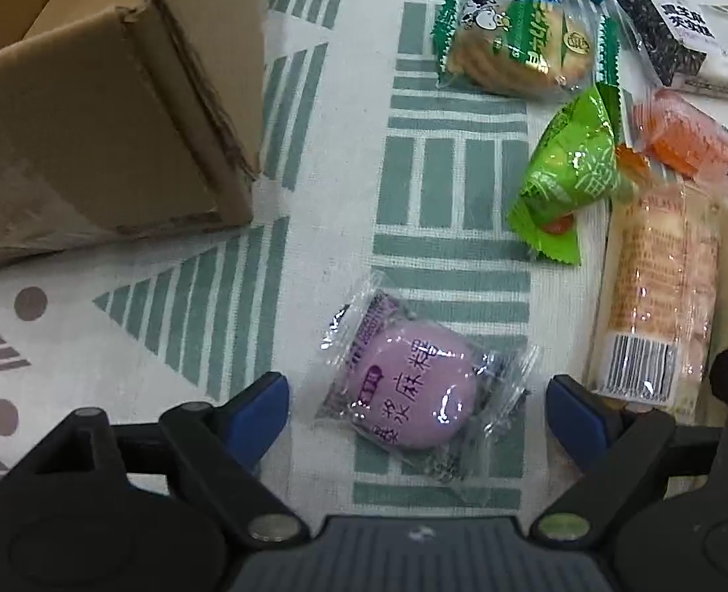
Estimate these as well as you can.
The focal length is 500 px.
Please verify whether the lens is less than 6.5 centimetres from pixel [610, 103]. Reply YES or NO. -> NO
Can you tell if pixel [72, 286] is more than 40 centimetres away from the camera? Reply YES or NO. -> NO
delta depth pixel [351, 74] vs pixel [645, 244] in centimeters? Round it. Spell it out. -> Five centimetres
Is pixel [698, 377] in excess of 7 centimetres from the lens? Reply YES or NO. -> YES
Quick check: how far is pixel [351, 74] from pixel [708, 344] in centimeters? Round it. Spell it out. -> Sixteen centimetres
Estimate the distance from the camera to pixel [414, 215]. Answer in centimeters. Round it. Spell it out. -> Sixteen centimetres
